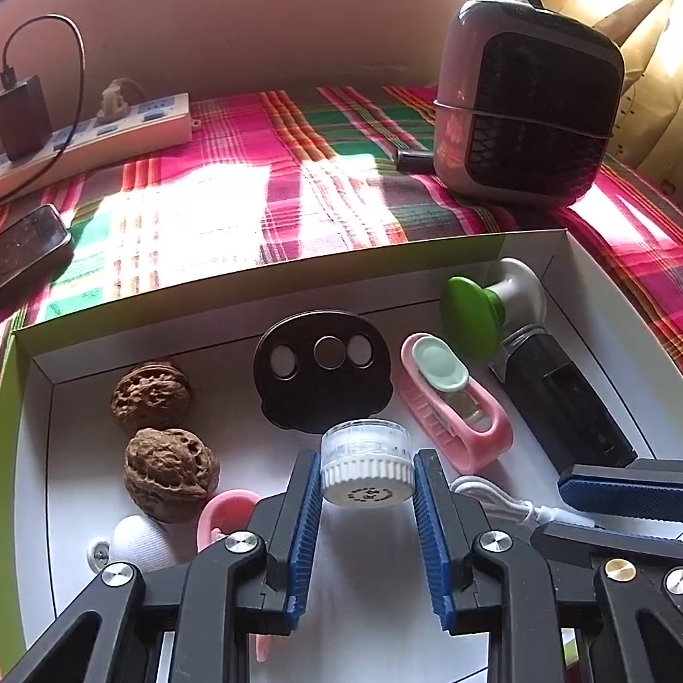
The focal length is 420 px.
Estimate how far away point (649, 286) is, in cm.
21.9
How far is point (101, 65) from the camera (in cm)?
29.6
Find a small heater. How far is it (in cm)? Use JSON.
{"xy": [524, 105], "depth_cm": 18.8}
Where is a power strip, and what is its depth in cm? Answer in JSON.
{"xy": [77, 149], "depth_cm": 23.6}
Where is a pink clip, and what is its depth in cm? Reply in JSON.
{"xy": [453, 402], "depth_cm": 13.1}
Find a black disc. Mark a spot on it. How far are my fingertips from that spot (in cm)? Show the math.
Where the fingertips would meet: pixel (364, 465), depth ≈ 13.1 cm
Black disc: pixel (322, 368), depth ≈ 13.1 cm
Forward = object depth - fingertip depth = 13.1 - 13.1 = 0.0 cm
Right of the fingertips ≈ -1.3 cm
Down from the fingertips ≈ -3.1 cm
Distance = √(forward² + right² + down²) = √(0.0² + (-1.3)² + (-3.1)²) = 3.4 cm
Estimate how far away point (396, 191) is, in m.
0.243
